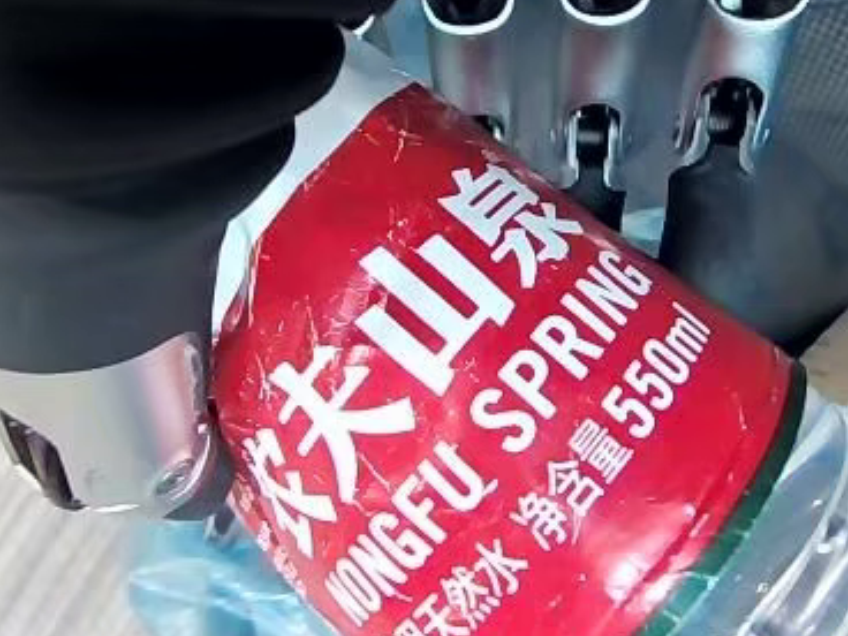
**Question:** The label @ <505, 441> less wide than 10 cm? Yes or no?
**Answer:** Yes

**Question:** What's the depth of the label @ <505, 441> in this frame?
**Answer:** 0.067 m

